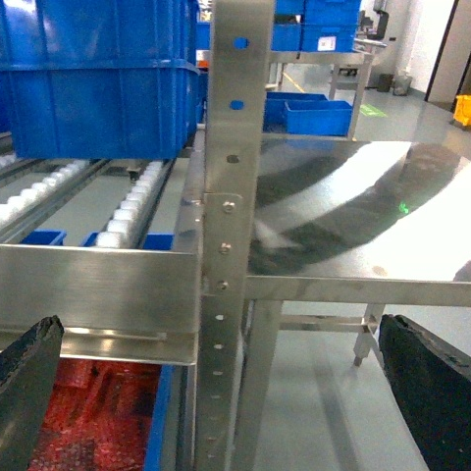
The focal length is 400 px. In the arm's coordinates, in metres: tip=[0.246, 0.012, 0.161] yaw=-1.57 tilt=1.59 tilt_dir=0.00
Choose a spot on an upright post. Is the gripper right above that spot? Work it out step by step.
Upright post: pixel (231, 245)
Spot straight below the gripper: below the picture
Gap right in the picture ≈ 0.037 m
Gap up in the picture ≈ 0.283 m
Picture right, in the arm's axes = (cos(yaw), sin(yaw)) = (cos(-1.57), sin(-1.57)) = (0.001, -1.000)
Picture up, in the arm's axes = (-sin(yaw), cos(yaw)) = (1.000, 0.001)
Move = gap right * picture right + gap up * picture up = 0.037 * (0.001, -1.000) + 0.283 * (1.000, 0.001) = (0.283, -0.037) m
Target = tip + move = (0.246, 0.012) + (0.283, -0.037) = (0.529, -0.025) m
Length of the move = sqrt(0.283^2 + (-0.037)^2) = 0.285 m
Lined up (within 0.02 m)? 0.285 >= 0.02, so no
